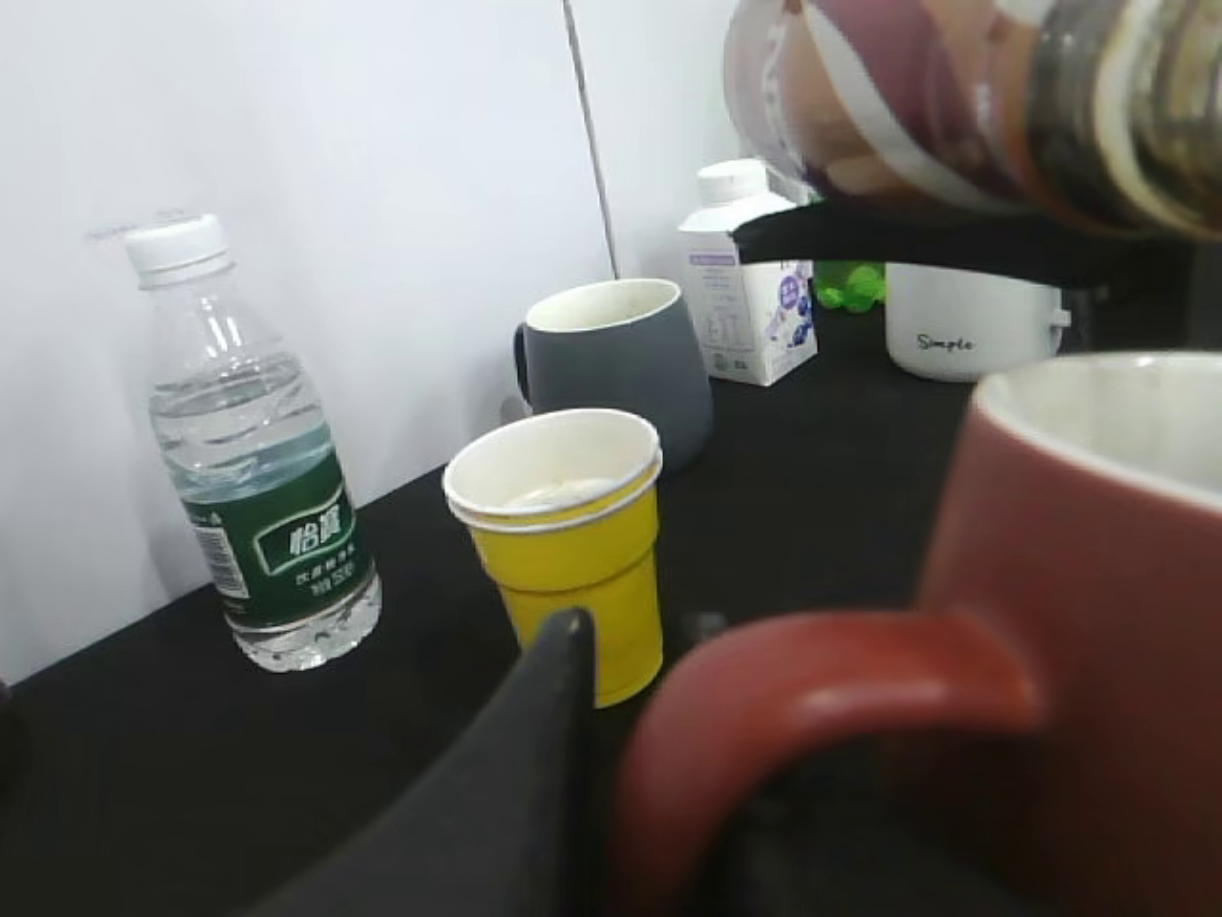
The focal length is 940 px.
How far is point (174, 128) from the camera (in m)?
0.41
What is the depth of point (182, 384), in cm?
33.4
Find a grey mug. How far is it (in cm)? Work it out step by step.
Pixel: (604, 344)
Edges: (529, 403), (701, 360)
Span in pixels = √((701 − 529)² + (403 − 360)²) = 177 px
True span ≈ 9.0 cm
Depth = focal length × true span / span in pixels = 940 × 9.0 / 177 = 47.8 cm
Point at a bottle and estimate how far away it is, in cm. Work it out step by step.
Pixel: (239, 425)
Edges: (172, 223), (319, 664)
Span in pixels = √((319 − 172)² + (664 − 223)²) = 465 px
True span ≈ 17.1 cm
Depth = focal length × true span / span in pixels = 940 × 17.1 / 465 = 34.6 cm
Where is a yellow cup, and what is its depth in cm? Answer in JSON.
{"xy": [587, 554], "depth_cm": 28.9}
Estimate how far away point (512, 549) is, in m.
0.29
